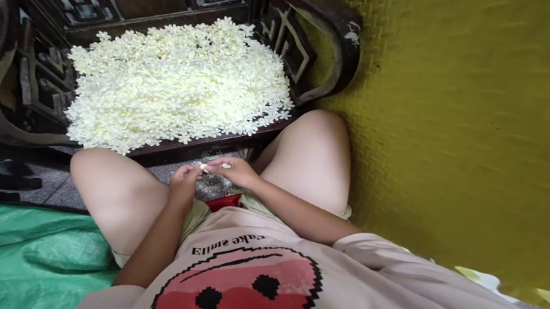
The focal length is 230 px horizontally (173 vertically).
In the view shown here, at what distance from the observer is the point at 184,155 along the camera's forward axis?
84.4cm

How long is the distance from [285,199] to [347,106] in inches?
11.38

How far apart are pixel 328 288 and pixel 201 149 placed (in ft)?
2.427

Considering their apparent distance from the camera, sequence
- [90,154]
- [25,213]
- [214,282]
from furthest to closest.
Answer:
[25,213], [90,154], [214,282]

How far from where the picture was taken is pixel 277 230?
37.6 cm

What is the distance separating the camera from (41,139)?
353mm

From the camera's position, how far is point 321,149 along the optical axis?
1.524 feet

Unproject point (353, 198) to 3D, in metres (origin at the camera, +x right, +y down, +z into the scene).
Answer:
(0.167, 0.134, 0.566)

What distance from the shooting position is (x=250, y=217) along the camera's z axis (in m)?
0.386

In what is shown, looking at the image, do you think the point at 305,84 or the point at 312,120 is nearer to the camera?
the point at 312,120

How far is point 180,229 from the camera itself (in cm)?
35.8

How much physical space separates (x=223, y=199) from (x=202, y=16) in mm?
682

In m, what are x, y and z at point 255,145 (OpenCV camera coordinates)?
(-0.078, -0.045, 0.860)

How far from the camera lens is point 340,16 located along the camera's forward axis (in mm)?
411

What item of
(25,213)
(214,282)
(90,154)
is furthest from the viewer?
(25,213)

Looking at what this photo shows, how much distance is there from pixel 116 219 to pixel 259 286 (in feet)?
0.920

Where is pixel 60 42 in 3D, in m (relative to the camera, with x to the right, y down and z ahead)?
(-0.577, -0.405, 0.521)

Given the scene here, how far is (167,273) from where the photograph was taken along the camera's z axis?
0.873ft

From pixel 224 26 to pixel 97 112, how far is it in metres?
0.494

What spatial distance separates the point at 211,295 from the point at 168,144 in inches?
17.22

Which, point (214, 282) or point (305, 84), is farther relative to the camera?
point (305, 84)

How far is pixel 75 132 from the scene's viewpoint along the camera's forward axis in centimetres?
44.1

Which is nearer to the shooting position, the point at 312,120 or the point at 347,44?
the point at 347,44
